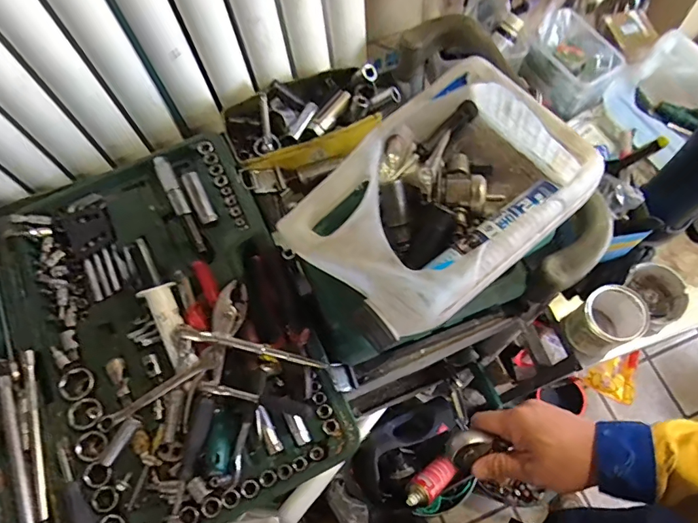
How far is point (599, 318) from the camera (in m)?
0.619
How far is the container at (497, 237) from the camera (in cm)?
49.3
